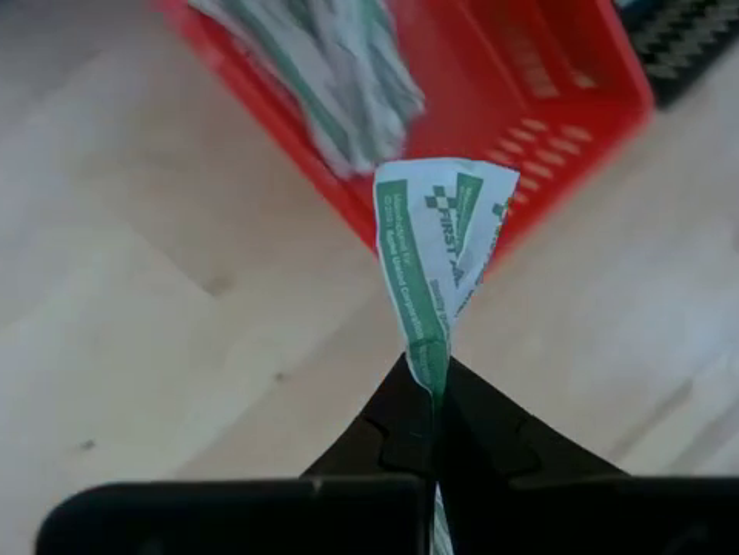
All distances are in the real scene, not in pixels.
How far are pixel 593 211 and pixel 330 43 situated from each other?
153 mm

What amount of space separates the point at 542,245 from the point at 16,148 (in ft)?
0.733

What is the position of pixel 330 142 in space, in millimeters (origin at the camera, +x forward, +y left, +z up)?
(196, 15, 53)

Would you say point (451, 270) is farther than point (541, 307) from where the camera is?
No

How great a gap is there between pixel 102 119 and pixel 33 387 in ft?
0.360

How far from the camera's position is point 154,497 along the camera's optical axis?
3.5 cm

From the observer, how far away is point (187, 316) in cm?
20.8

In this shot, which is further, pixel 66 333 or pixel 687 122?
pixel 687 122

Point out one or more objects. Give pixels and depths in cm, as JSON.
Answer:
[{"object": "red tray", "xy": [527, 93], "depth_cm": 21.5}, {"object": "white packet", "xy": [438, 245], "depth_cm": 8.9}]

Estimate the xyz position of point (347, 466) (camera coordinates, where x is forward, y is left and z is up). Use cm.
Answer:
(6.0, 0.3, -2.3)

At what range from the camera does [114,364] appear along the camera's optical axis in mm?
206

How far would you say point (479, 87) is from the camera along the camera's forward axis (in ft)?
0.696

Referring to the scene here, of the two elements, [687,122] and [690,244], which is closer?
[687,122]

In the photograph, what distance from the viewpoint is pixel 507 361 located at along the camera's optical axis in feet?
0.854

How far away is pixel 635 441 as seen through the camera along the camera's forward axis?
30.4cm

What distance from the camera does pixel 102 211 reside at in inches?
7.42

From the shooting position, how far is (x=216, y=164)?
0.638 ft

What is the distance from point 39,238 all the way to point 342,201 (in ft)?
0.389
